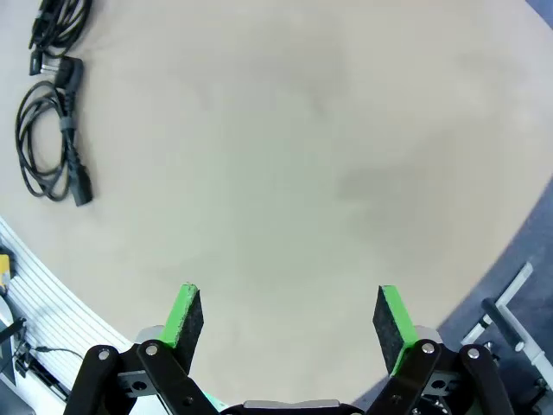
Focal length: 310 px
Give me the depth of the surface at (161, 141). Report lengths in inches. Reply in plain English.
The surface at (161, 141) has a depth from the camera of 11.2 in.
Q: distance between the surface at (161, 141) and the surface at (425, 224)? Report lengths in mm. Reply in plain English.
The segment joining the surface at (161, 141) and the surface at (425, 224) has a length of 263 mm.
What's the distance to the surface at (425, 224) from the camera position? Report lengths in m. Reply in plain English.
The camera is separated from the surface at (425, 224) by 0.271 m.
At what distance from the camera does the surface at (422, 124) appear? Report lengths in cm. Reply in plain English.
The depth of the surface at (422, 124) is 24.8 cm.
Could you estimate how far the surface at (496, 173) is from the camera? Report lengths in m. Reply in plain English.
The estimated depth of the surface at (496, 173) from the camera is 0.247 m.
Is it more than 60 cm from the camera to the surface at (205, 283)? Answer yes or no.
no
